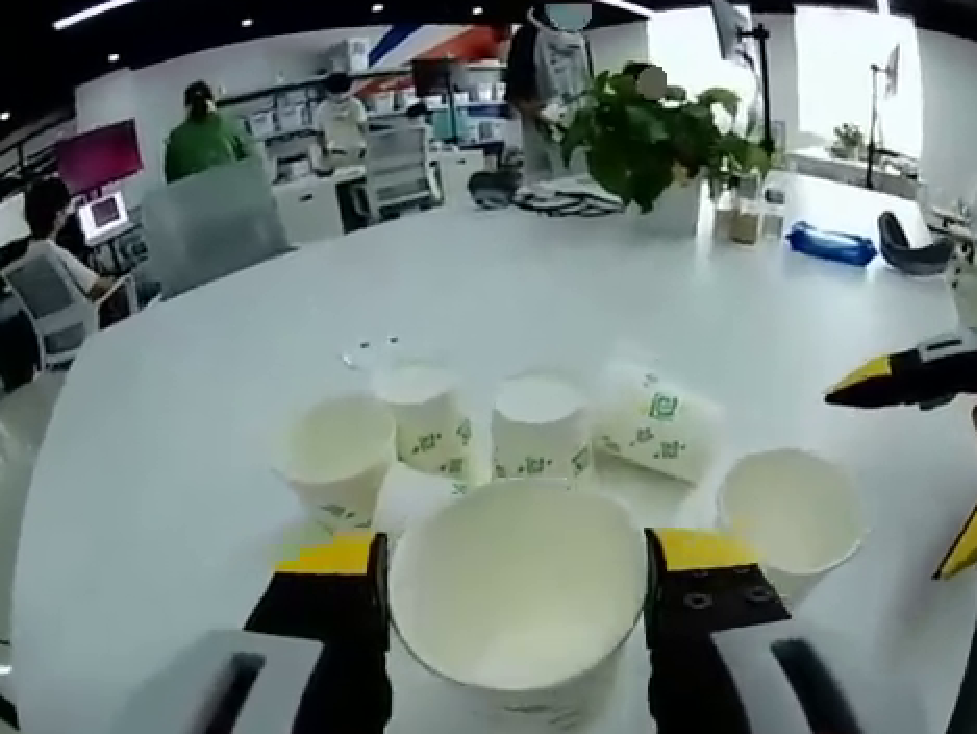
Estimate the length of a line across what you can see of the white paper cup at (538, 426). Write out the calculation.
Actual size ~ 5.1 cm
Edges: (492, 426), (588, 426)
Size in pixels = 588 - 492 = 96 px
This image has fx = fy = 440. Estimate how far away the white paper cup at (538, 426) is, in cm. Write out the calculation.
Distance from the camera = focal length * actual size / size in pixels = 440 * 5.1 / 96 = 23.4 cm
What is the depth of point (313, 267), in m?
0.790
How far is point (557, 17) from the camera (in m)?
1.388
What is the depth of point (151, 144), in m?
3.080
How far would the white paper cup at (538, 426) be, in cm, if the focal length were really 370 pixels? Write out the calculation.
Distance from the camera = focal length * actual size / size in pixels = 370 * 5.1 / 96 = 19.7 cm
